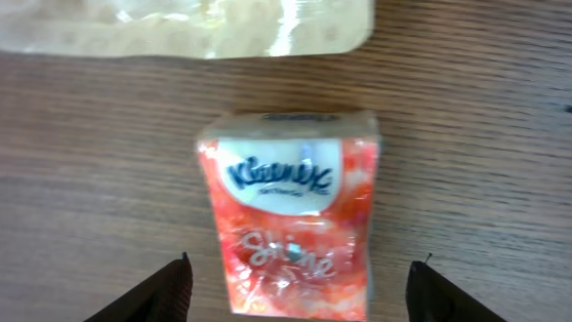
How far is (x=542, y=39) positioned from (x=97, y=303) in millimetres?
223

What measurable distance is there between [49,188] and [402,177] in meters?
0.147

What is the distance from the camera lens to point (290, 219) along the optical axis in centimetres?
10.1

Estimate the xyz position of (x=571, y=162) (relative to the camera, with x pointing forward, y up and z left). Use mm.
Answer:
(118, -1, -105)

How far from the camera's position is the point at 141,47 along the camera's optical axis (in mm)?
100

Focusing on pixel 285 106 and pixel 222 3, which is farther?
pixel 285 106

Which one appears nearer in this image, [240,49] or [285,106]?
[240,49]

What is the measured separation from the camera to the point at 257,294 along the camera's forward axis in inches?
4.63

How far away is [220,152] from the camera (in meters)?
0.096

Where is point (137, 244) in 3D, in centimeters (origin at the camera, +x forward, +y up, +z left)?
(15.4, -3.8, 6.7)

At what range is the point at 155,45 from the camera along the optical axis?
9.8 cm

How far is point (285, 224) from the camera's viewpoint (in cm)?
10.2

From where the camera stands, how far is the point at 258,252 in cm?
10.9

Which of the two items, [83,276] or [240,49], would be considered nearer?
[240,49]

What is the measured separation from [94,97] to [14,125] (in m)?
0.038

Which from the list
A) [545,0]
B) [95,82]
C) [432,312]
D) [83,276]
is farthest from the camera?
[83,276]

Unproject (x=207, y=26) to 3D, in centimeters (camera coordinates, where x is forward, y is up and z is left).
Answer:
(9.2, 3.7, 2.2)

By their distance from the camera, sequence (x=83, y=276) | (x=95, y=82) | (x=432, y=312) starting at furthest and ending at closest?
(x=83, y=276), (x=95, y=82), (x=432, y=312)

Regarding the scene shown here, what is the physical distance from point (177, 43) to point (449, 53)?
0.085 meters

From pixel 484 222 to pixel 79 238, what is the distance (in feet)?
0.583

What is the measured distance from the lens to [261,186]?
9.7 centimetres

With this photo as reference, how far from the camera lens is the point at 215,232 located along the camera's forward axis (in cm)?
14.7

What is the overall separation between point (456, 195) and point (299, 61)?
0.080 metres
